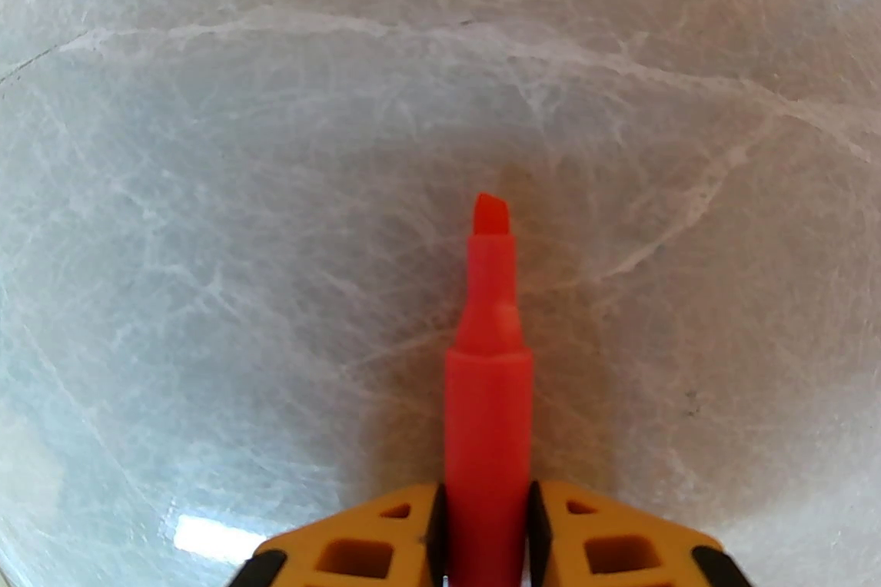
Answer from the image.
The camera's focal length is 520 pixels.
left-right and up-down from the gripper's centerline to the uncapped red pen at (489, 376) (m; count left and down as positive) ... 0.000, -0.027
